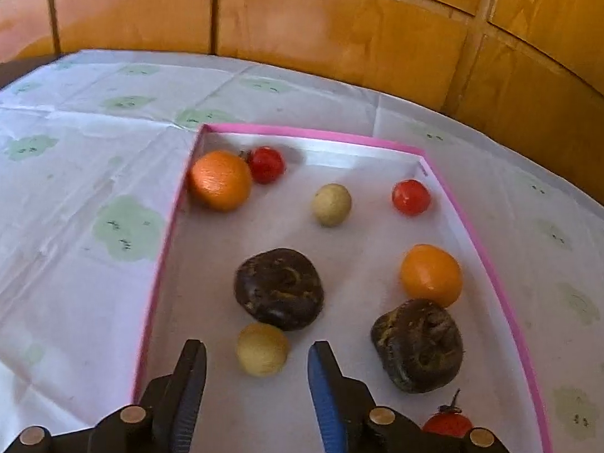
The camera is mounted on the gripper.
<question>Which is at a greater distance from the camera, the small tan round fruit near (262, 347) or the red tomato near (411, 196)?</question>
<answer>The red tomato.</answer>
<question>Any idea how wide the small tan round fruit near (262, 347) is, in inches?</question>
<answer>About 0.9 inches.</answer>
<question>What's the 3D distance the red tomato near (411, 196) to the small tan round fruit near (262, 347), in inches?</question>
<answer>About 6.2 inches.</answer>
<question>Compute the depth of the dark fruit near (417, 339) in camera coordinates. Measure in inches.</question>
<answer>About 5.6 inches.</answer>
